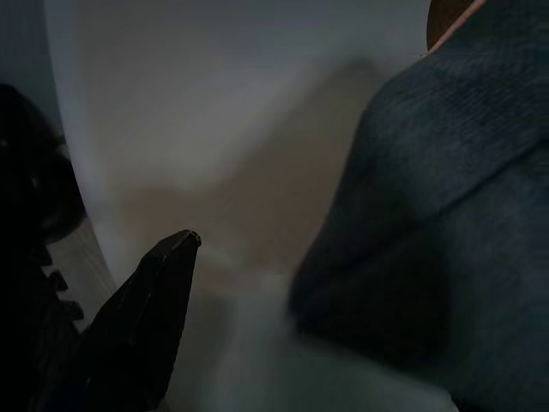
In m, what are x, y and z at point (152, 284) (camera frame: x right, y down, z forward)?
(-0.029, 0.018, 0.080)

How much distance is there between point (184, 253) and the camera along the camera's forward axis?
0.097 metres

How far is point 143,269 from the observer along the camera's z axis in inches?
3.39

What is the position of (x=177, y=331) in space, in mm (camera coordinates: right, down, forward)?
(-26, 32, 89)

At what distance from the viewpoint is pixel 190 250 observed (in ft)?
0.336

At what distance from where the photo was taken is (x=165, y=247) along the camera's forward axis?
0.316ft

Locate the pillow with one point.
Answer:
(446, 215)

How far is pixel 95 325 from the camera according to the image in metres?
0.074

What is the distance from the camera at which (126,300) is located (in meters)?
0.077

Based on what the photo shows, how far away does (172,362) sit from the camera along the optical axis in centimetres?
8.6

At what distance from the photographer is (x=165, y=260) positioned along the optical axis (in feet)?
0.284
